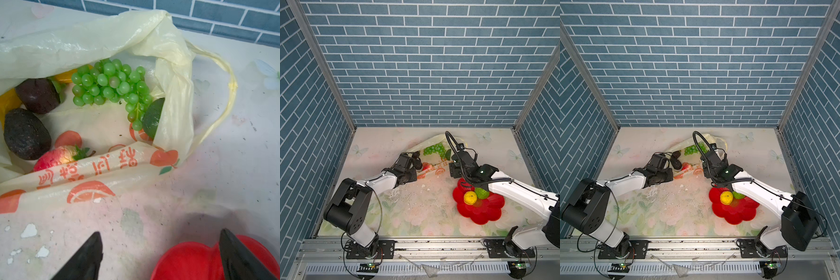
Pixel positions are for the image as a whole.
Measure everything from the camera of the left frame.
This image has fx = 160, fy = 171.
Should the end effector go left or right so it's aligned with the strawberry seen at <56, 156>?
Left.

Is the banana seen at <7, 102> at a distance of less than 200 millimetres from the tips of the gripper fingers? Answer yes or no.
No.

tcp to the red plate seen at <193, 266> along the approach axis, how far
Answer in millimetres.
About 56 millimetres.

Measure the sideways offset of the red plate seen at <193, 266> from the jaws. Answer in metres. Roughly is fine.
Right: 0.05 metres.

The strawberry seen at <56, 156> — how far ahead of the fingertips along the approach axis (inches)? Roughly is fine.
About 5 inches.

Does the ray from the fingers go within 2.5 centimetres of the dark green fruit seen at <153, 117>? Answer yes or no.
Yes.

